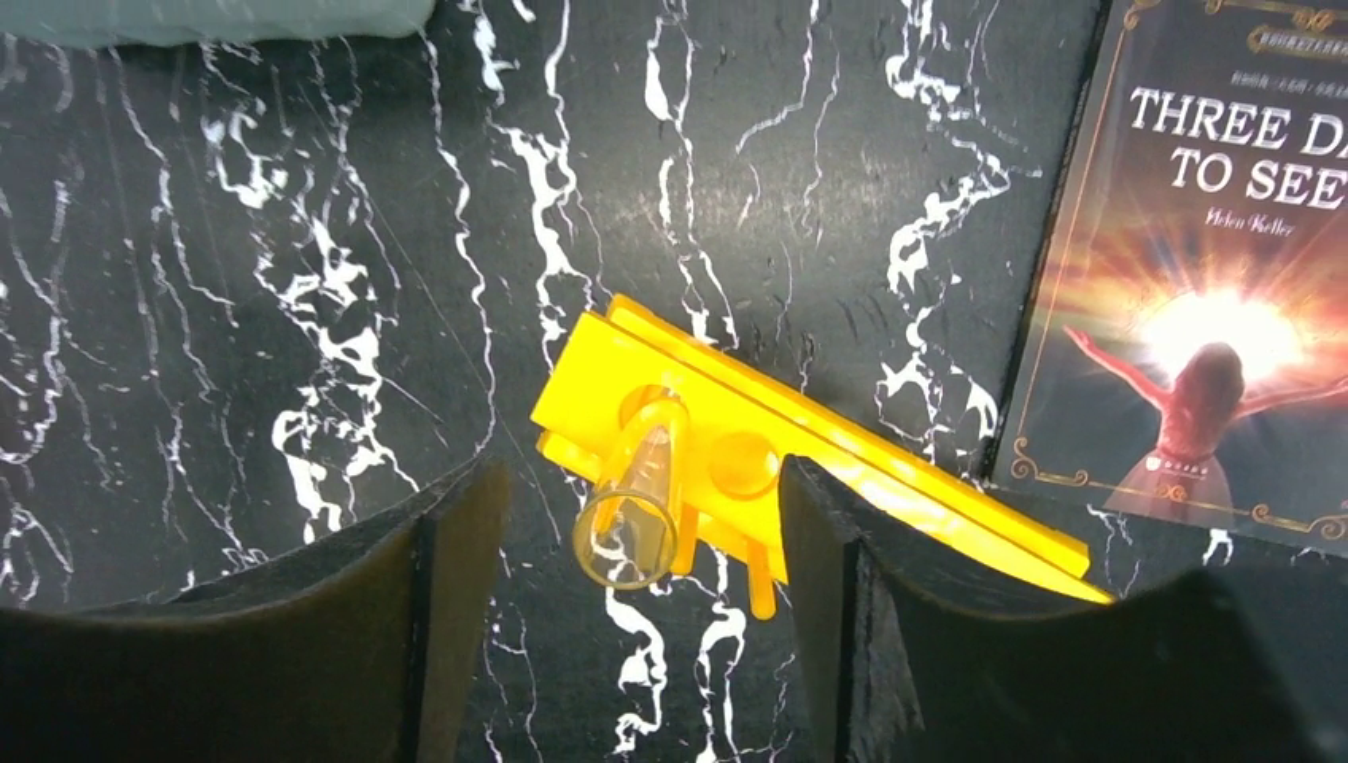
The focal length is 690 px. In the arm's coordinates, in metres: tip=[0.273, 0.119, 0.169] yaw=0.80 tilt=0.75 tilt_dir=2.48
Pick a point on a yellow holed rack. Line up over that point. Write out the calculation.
Yellow holed rack: pixel (671, 425)
Going straight down, the gripper lands at: (657, 437)
Offset right in the picture: about 0.003 m
Offset up in the picture: about 0.001 m
Picture right, in the arm's axes = (cos(yaw), sin(yaw)) = (cos(0.80), sin(0.80)) = (0.697, 0.717)
Picture up, in the arm's axes = (-sin(yaw), cos(yaw)) = (-0.717, 0.697)
Move = offset right * picture right + offset up * picture up = 0.003 * (0.697, 0.717) + 0.001 * (-0.717, 0.697) = (0.001, 0.003) m
Target = tip + move = (0.273, 0.119) + (0.001, 0.003) = (0.274, 0.122) m
Length of the move = sqrt(0.001^2 + 0.003^2) = 0.003 m
Lined up already (within 0.02 m)? 0.003 < 0.02, so yes
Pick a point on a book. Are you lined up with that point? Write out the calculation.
Book: pixel (1177, 406)
Going straight down, the gripper lands at: (657, 437)
Offset right in the picture: about 0.202 m
Offset up in the picture: about -0.007 m (as if seen from straight overhead; perspective puts the point's pixel above the landing spot)
Picture right, in the arm's axes = (cos(yaw), sin(yaw)) = (cos(0.80), sin(0.80)) = (0.697, 0.717)
Picture up, in the arm's axes = (-sin(yaw), cos(yaw)) = (-0.717, 0.697)
Move = offset right * picture right + offset up * picture up = 0.202 * (0.697, 0.717) + (-0.007) * (-0.717, 0.697) = (0.146, 0.140) m
Target = tip + move = (0.273, 0.119) + (0.146, 0.140) = (0.419, 0.259) m
Length of the move = sqrt(0.146^2 + 0.140^2) = 0.202 m
Lined up (within 0.02 m)? 0.202 >= 0.02, so no
